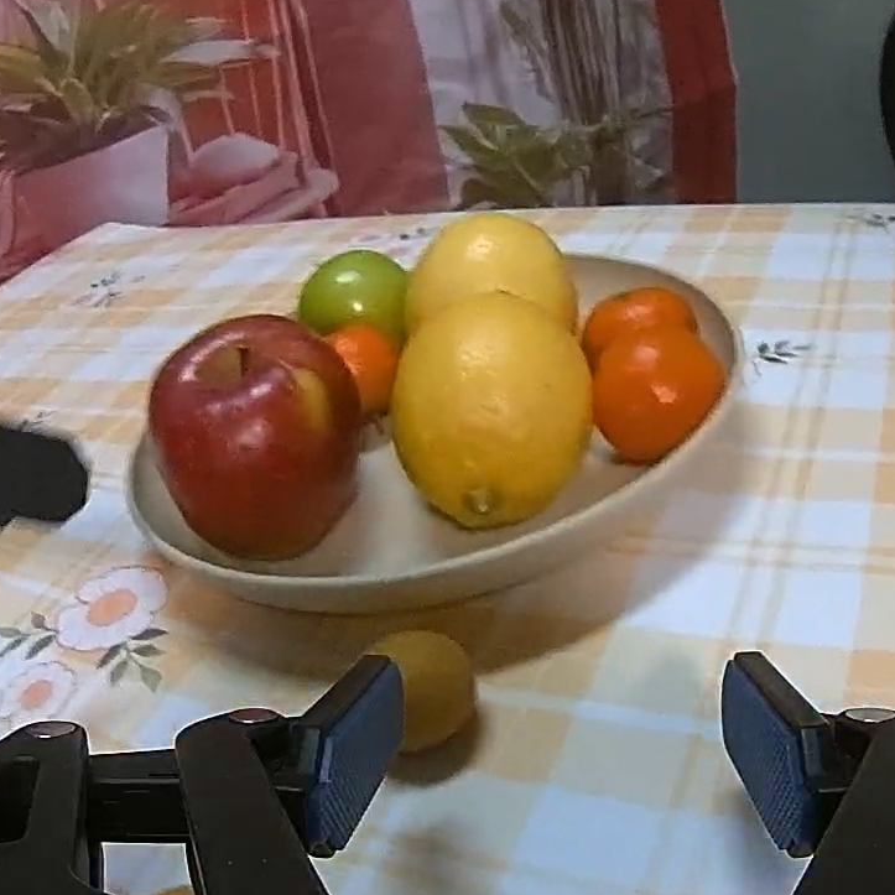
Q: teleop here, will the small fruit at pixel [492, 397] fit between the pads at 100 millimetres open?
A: Yes.
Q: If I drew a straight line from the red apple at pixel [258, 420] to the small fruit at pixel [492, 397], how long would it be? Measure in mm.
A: 59 millimetres.
